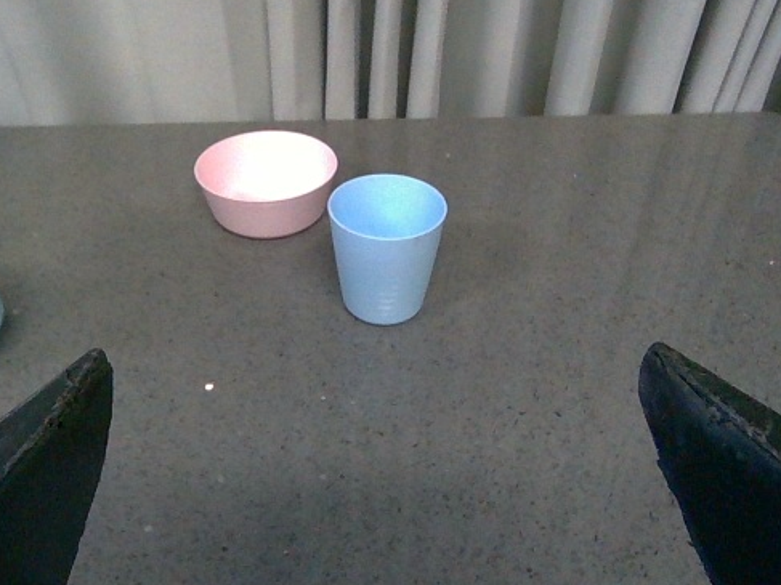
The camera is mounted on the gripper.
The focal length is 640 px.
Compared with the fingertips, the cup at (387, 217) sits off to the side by 3.8 centimetres to the right.
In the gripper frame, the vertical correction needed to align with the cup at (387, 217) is 15.6 centimetres down.
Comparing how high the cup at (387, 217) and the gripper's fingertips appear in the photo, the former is higher.
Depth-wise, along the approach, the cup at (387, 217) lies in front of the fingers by 31.9 centimetres.
